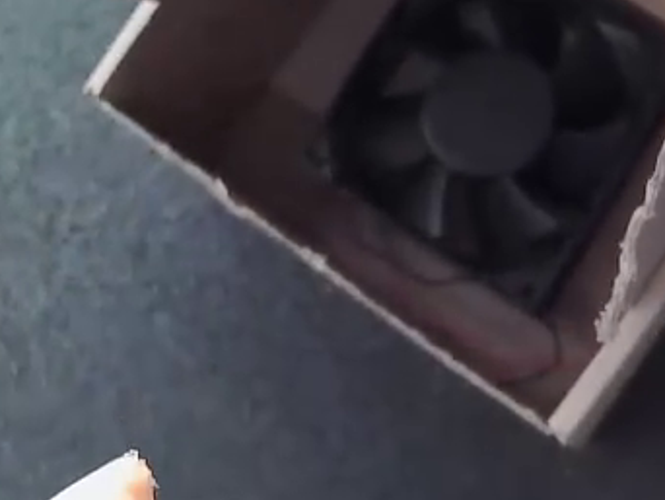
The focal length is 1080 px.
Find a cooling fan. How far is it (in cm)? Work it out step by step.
Location: (494, 117)
Endpoints: (378, 33), (622, 184)
Apparent size = sqrt((622 - 378)^2 + (184 - 33)^2) = 287 px
Physical size ≈ 9.4 cm
Depth = focal length * physical size / apparent size = 1080 * 9.4 / 287 = 35.4 cm
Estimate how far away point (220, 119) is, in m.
0.364
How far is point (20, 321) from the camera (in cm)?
39.4
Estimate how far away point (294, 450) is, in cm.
36.9
